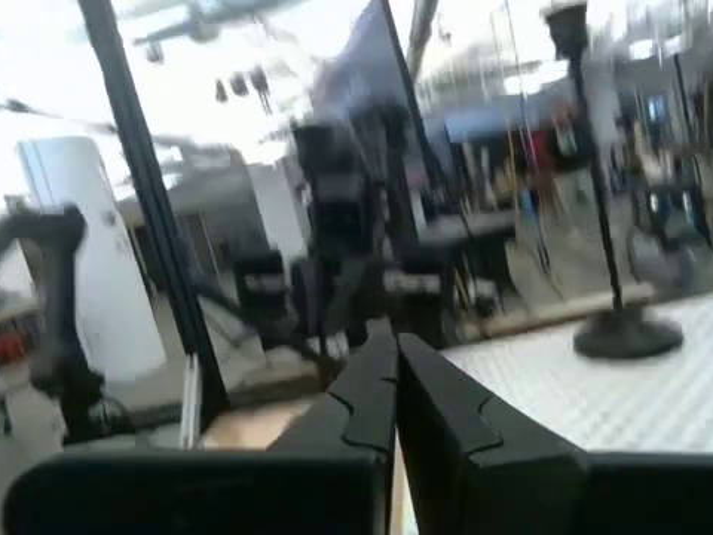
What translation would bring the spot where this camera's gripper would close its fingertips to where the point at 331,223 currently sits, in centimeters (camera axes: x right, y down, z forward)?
(-3.0, -5.6, 29.4)

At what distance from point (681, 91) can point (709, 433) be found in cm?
478.4

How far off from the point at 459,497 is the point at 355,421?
16 millimetres

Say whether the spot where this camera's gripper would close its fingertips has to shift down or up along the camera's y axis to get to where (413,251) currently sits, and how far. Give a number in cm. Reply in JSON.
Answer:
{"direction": "up", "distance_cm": 3.2}

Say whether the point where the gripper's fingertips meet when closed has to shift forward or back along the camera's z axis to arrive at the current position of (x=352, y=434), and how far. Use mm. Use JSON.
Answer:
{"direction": "back", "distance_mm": 48}

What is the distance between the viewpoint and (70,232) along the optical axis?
0.834 m

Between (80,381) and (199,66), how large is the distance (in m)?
3.559

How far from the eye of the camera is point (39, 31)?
365.0 cm

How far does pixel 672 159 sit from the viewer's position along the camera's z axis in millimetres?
4141

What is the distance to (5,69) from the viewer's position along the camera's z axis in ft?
12.069

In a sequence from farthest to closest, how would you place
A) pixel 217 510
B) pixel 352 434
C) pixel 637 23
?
pixel 637 23 > pixel 352 434 > pixel 217 510

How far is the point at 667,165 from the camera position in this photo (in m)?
4.146

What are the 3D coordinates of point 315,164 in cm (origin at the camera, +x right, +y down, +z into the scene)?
(-3.5, -8.7, 40.8)

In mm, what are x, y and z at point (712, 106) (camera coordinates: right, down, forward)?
(2928, -1328, 3977)

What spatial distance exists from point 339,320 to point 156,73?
4.092 m

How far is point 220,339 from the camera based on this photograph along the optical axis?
32.82 inches

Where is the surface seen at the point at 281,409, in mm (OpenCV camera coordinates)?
(-121, 227, 766)

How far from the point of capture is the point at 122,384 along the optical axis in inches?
158.73

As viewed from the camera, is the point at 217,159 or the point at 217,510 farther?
the point at 217,159

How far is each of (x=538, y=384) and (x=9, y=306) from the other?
4622 mm

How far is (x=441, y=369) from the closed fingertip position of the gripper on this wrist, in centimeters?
2.8

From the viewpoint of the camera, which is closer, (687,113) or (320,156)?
(320,156)

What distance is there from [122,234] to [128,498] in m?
4.365

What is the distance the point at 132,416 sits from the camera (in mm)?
848

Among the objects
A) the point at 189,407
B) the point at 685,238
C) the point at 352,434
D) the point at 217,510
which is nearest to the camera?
the point at 217,510

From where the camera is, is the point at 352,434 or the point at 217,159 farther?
the point at 217,159

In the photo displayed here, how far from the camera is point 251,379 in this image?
88.7 cm
